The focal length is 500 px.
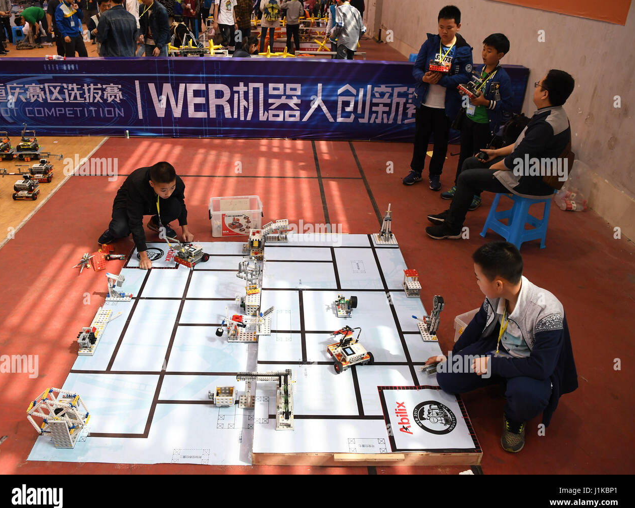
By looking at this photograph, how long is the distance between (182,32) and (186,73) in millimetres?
4593

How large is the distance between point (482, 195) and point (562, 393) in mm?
4079

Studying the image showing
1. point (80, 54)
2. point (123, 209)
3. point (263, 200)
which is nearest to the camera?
point (123, 209)

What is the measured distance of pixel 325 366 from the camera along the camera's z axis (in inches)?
155

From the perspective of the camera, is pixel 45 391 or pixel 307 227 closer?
pixel 45 391

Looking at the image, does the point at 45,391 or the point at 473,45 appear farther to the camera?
the point at 473,45

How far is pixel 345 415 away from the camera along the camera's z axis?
3551 millimetres

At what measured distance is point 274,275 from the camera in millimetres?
4958

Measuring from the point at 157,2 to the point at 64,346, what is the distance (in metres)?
7.15

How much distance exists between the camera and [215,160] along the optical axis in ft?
25.1

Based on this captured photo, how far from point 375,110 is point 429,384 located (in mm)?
5694

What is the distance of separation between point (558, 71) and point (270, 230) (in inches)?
128

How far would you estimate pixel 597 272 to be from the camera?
5.53 metres

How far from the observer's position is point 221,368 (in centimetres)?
396

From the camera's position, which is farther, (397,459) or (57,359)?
(57,359)

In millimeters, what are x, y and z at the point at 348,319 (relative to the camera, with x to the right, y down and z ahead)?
(273, 579, 4444)

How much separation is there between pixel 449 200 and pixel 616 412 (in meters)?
3.62

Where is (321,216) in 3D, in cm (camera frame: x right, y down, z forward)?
(4, -46, 626)

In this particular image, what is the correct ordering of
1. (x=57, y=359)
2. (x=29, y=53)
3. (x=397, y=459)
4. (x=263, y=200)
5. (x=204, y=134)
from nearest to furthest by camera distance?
1. (x=397, y=459)
2. (x=57, y=359)
3. (x=263, y=200)
4. (x=204, y=134)
5. (x=29, y=53)

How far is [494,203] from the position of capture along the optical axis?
5831 millimetres

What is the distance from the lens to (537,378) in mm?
3250

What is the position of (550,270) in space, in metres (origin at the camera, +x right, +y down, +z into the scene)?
(2.55, 0.19, 5.51)

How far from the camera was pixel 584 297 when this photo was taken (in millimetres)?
5114
